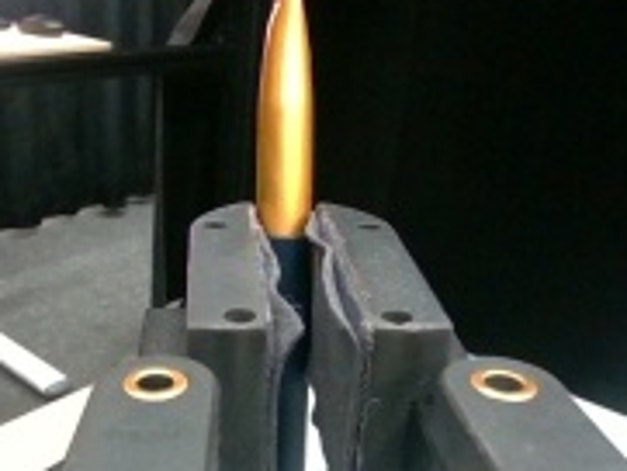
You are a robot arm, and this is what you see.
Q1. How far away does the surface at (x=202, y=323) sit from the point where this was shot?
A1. 0.082 m

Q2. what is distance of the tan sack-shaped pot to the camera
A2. I don't see the tan sack-shaped pot anywhere in the frame.

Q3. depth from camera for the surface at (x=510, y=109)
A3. 0.943 m

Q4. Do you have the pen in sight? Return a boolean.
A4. true

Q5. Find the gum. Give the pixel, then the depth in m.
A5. This photo doesn't show any gum.

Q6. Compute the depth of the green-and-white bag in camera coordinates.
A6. I'd need a view that shows the green-and-white bag, and this one doesn't.

